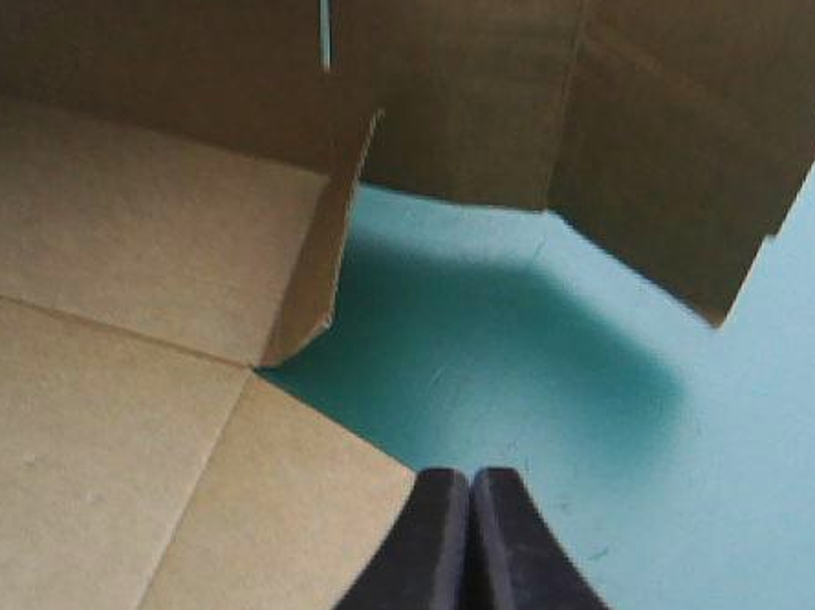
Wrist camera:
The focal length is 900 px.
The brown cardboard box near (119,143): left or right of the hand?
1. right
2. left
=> 2.
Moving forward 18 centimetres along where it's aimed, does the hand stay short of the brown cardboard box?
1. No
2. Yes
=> 2.
